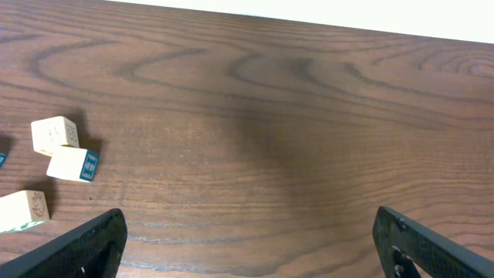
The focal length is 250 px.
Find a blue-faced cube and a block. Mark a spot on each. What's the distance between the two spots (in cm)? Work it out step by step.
Blue-faced cube: pixel (72, 166), depth ≈ 24.2 cm
Block: pixel (54, 130), depth ≈ 25.0 cm
Difference in the image plane ≈ 4.2 cm
Depth difference = 25.0 − 24.2 = 0.8 cm
Total distance = √(difference in the image plane² + depth difference²) = √(4.2² + 0.8²) = 4.3 cm
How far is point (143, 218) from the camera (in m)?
0.267
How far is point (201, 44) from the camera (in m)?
0.336
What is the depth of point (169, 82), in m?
0.315
